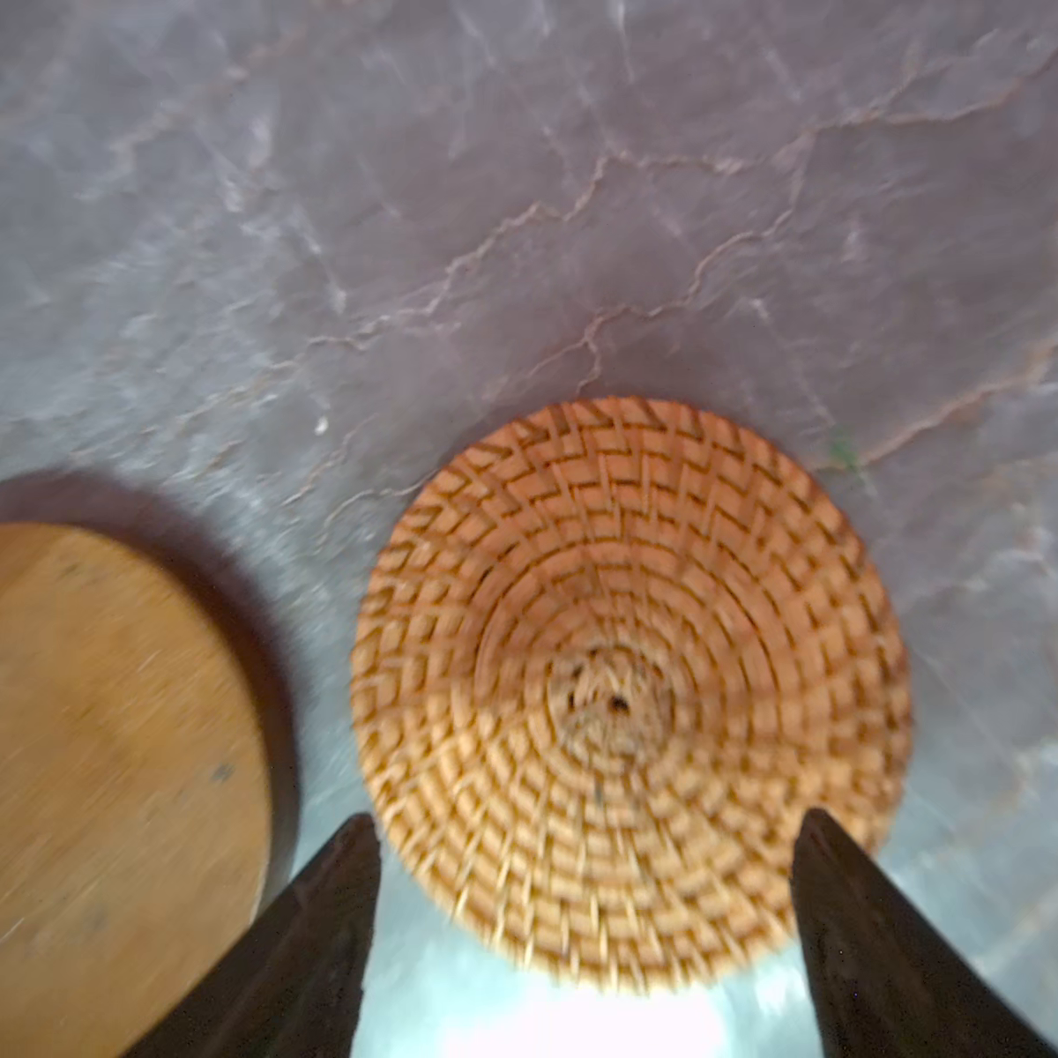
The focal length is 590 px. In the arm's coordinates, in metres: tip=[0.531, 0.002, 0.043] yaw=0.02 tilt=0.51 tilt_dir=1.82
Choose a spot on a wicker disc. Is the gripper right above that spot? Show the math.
Wicker disc: at (623, 678)
Where the gripper would land: (596, 798)
Gap right in the picture: about 0.005 m
Gap up in the picture: about 0.023 m
Picture right, in the arm's axes = (cos(yaw), sin(yaw)) = (cos(0.02), sin(0.02)) = (1.000, 0.020)
Picture up, in the arm's axes = (-sin(yaw), cos(yaw)) = (-0.020, 1.000)
Move = gap right * picture right + gap up * picture up = 0.005 * (1.000, 0.020) + 0.023 * (-0.020, 1.000) = (0.005, 0.023) m
New position = tip + move = (0.531, 0.002) + (0.005, 0.023) = (0.536, 0.025) m
Distance to move = sqrt(0.005^2 + 0.023^2) = 0.024 m
Lined up (within 0.02 m)? 0.024 >= 0.02, so no
